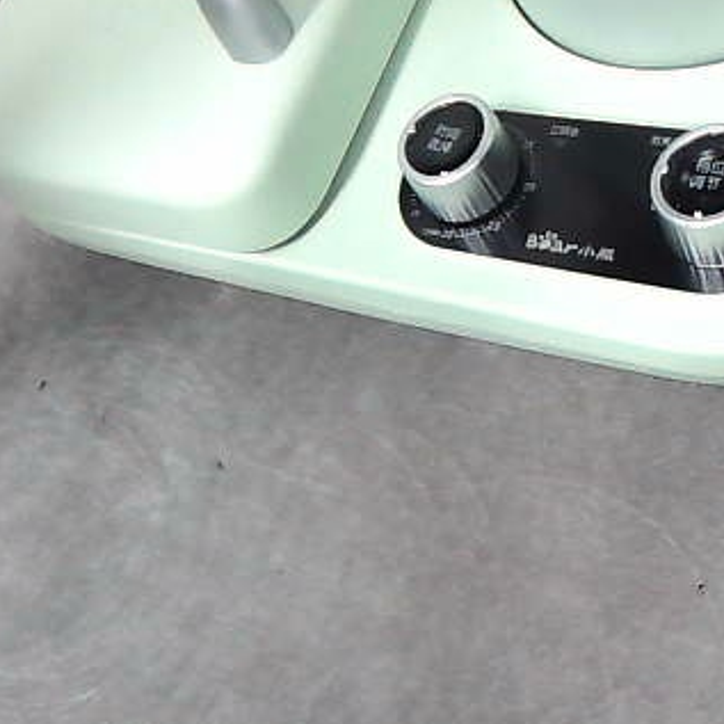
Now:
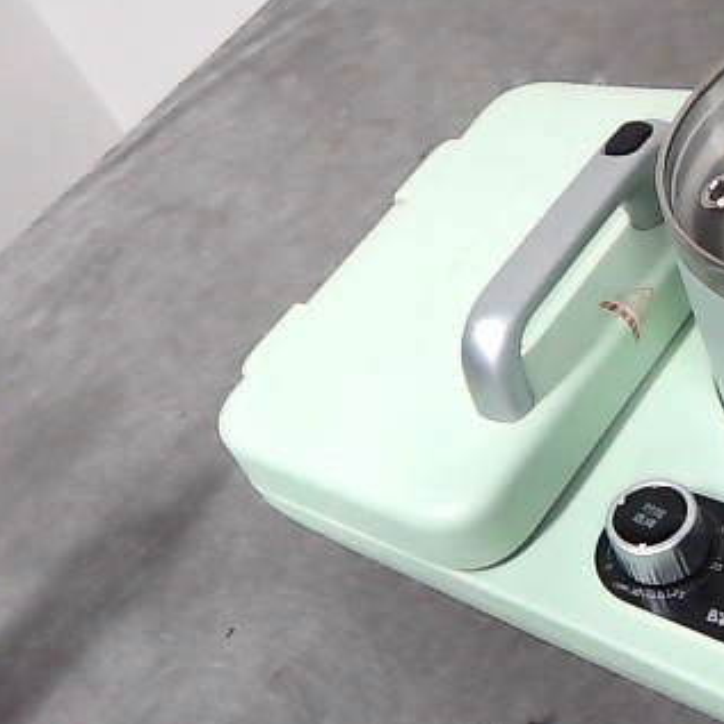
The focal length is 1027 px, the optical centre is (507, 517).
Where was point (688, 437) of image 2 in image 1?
[482, 45]
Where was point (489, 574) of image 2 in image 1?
[290, 249]
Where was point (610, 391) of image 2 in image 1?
[385, 8]
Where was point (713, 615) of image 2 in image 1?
[532, 240]
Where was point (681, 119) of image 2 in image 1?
out of view
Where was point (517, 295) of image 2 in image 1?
out of view
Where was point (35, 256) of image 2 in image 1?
out of view
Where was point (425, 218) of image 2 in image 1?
out of view
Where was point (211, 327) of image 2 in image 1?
out of view
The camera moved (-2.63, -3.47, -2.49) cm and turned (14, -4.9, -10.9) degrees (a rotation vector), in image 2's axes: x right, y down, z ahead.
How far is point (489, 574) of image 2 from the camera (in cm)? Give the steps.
In image 1: (290, 249)
Lens distortion: small
Without the rotation = (290, 249) rotated by (-14, 4.9, 10.9) degrees = (415, 480)
Disparity in y = 480 - 574 = -94 px
Pixels from centre = 480 - 517 = -37 px
Depth = (focal length * move down - pixels from centre * move ahead) / disparity = (1027 * (-3.47) - (-37) * (-2.49)) / (-94) = (-3563.69 - 92.13) / (-94) = -3655.82 / (-94) = 38.9 cm
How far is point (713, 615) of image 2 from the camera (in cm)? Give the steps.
In image 1: (532, 240)
Lens distortion: small
Without the rotation = (532, 240) rotated by (-14, 4.9, 10.9) degrees = (645, 513)
Disparity in y = 513 - 615 = -102 px
Pixels from centre = 513 - 517 = -4 px
Depth = (focal length * move down - pixels from centre * move ahead) / disparity = (1027 * (-3.47) - (-4) * (-2.49)) / (-102) = (-3563.69 - 9.96) / (-102) = -3573.65 / (-102) = 35.0 cm
